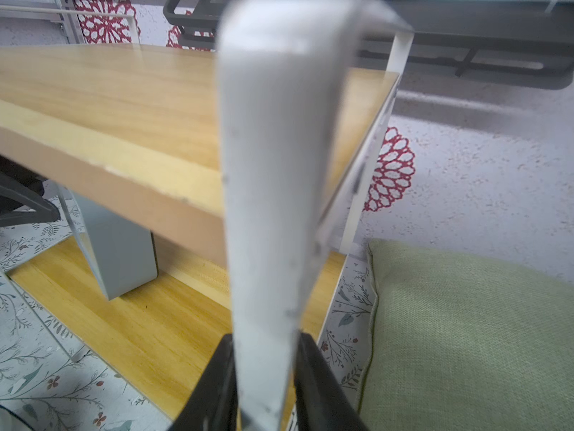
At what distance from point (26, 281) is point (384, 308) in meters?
0.40

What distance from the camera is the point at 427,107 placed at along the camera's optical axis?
0.39 metres

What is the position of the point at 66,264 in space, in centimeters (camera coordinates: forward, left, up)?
(22.9, 22.8, -4.7)

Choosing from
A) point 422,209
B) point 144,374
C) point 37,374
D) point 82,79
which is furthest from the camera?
point 422,209

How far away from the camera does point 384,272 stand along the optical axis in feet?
1.30

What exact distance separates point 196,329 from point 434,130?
1.391ft

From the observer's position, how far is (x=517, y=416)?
21.1 centimetres

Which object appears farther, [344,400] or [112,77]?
[112,77]

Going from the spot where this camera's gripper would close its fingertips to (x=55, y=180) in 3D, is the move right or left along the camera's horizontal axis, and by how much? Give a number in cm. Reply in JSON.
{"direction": "left", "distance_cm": 5.6}

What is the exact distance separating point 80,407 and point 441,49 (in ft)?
1.80

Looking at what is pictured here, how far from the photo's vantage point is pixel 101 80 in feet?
0.35

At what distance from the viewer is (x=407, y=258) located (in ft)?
1.27

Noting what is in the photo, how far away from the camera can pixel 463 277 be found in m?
0.33

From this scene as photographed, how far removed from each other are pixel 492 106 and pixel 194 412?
1.540 ft

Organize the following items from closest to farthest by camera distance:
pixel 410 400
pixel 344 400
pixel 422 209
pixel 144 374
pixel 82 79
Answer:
pixel 344 400 < pixel 82 79 < pixel 144 374 < pixel 410 400 < pixel 422 209

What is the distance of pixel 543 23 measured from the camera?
26.3 cm

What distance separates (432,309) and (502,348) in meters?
0.06

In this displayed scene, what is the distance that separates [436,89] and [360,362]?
1.267 ft

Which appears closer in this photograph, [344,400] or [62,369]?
[344,400]

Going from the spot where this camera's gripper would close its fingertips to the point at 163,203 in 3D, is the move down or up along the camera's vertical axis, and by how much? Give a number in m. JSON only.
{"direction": "up", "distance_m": 0.051}

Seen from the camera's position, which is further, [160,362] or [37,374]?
[37,374]

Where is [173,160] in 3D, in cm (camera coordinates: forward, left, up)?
(5.1, 2.5, 1.1)

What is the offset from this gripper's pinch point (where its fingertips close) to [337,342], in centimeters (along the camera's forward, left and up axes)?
(27.9, -8.2, -13.0)

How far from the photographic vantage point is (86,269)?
0.748 ft

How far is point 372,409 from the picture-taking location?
24.9 centimetres

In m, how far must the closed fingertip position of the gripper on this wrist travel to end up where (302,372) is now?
0.02

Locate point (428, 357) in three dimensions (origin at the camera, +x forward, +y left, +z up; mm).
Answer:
(259, -141, -133)
